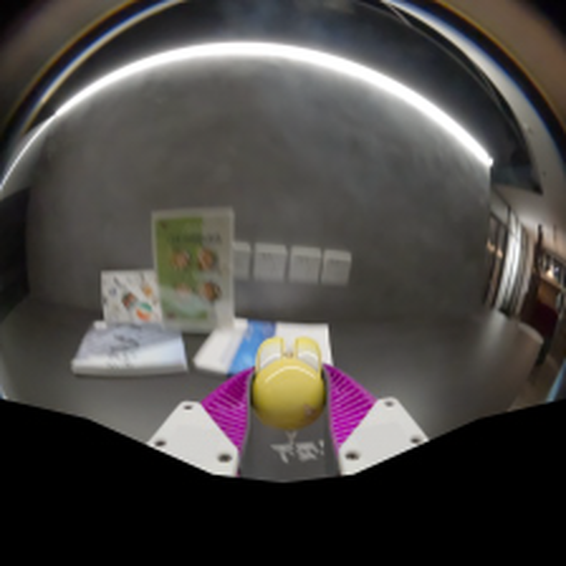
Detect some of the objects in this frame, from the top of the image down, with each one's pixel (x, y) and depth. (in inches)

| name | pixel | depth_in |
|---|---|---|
| white wall socket | [241, 251] | 23.6 |
| white wall socket | [269, 264] | 24.5 |
| white wall socket | [304, 266] | 25.4 |
| white wall socket | [337, 266] | 26.1 |
| white patterned card | [127, 296] | 20.9 |
| white book | [107, 349] | 14.9 |
| blue and white booklet | [233, 349] | 19.0 |

